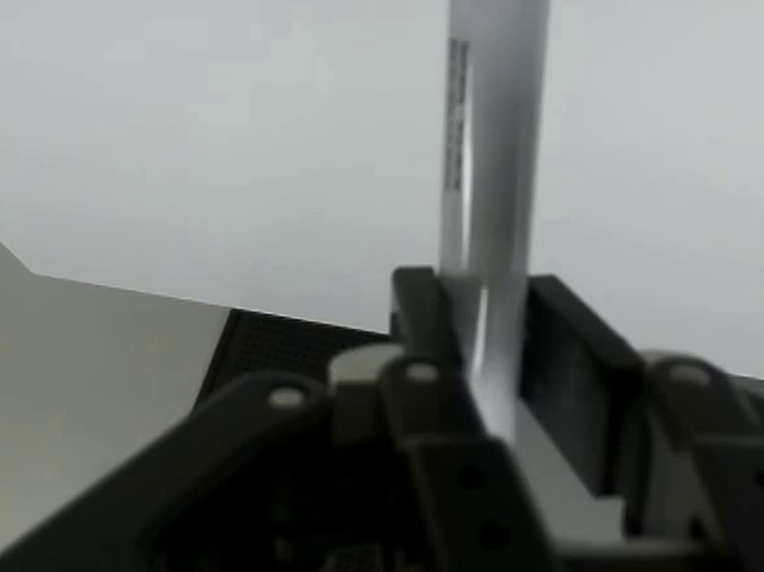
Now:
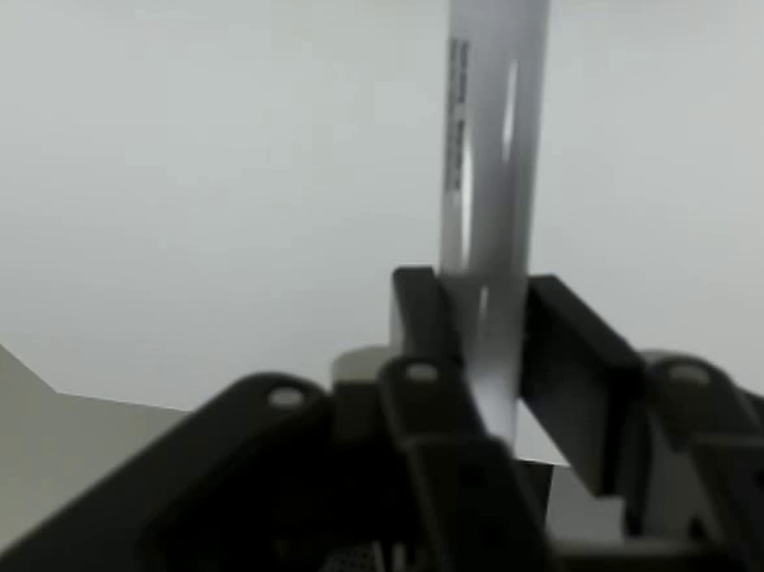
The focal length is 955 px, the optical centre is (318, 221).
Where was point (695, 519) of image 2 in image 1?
on the gripper
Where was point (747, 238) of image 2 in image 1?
[707, 132]
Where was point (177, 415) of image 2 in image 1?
[153, 307]
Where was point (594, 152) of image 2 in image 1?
[567, 39]
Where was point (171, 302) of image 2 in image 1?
[152, 182]
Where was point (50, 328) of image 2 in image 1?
[32, 206]
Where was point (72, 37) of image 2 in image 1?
out of view
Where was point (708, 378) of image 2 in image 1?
on the gripper
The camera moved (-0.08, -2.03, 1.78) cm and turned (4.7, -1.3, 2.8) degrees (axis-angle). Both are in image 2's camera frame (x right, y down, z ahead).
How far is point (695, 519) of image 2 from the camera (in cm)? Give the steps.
Match in image 1: it moves with the camera, so can't triangulate
Depth ≈ 9.7 cm
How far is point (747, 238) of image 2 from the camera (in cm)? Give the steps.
Match in image 1: (707, 132)
Lens distortion: small
Corrected for the turn = (707, 132) rotated by (-4.7, 1.3, -2.8) degrees = (728, 191)
Parallax in y = 191 - 238 = -47 px
Pixels from centre = 191 - 221 = -30 px
Depth = (focal length · move down - pixels from centre · move ahead) / parallax = (955 · (-2.03) - (-30) · 1.78) / (-47) = (-1938.65 - (-53.4)) / (-47) = -1885.25 / (-47) = 40.1 cm
